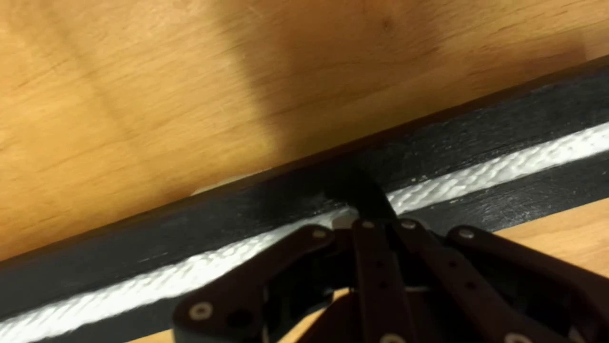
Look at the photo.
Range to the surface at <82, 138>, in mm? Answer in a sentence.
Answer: The camera sees the surface at <82, 138> at a depth of 214 millimeters.
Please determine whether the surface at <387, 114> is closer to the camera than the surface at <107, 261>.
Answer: Nope
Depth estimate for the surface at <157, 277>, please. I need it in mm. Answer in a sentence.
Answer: The depth of the surface at <157, 277> is 182 millimeters.
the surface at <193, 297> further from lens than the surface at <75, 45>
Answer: Nope
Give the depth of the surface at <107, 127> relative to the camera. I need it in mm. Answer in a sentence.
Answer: In camera coordinates, the surface at <107, 127> has a depth of 211 millimeters.
